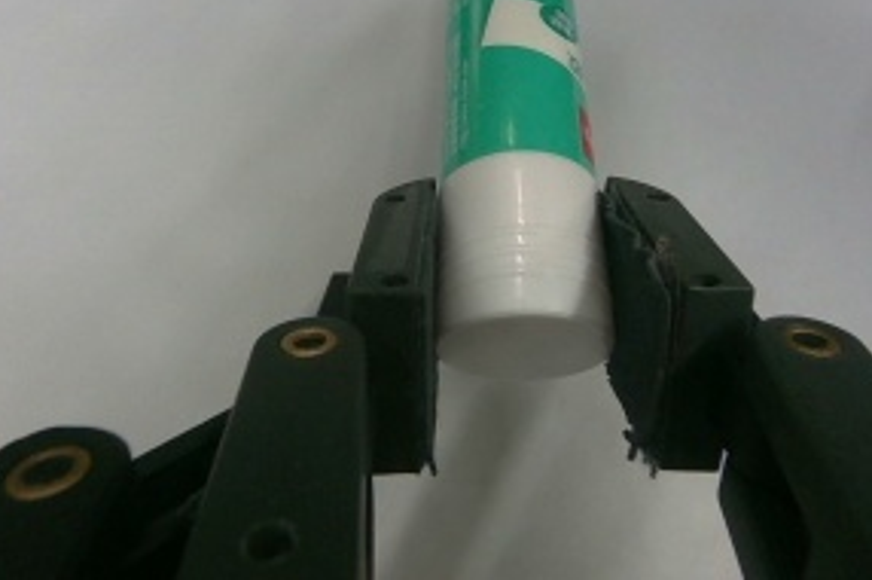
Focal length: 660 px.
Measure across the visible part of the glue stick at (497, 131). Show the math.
Physical span ≈ 2.0 cm
Edge pixels: (446, 131), (589, 131)
Span in pixels = 589 - 446 = 143 px
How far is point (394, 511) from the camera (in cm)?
12.0
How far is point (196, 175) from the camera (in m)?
0.16
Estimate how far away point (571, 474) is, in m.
0.12
